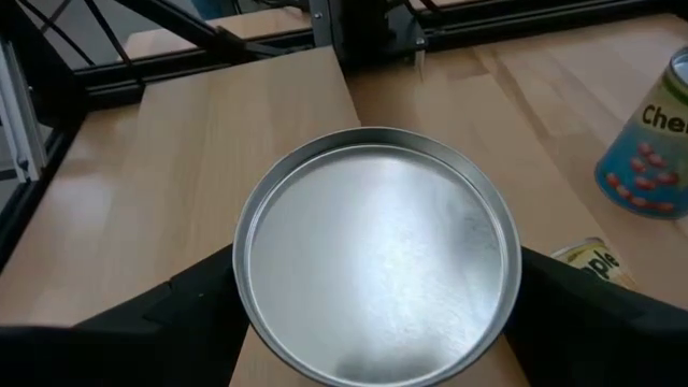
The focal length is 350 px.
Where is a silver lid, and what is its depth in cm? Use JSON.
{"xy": [378, 247], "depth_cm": 8.9}
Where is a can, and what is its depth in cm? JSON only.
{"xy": [641, 171], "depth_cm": 23.3}
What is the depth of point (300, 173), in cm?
10.3
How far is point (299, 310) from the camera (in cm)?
8.3
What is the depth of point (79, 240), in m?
0.297
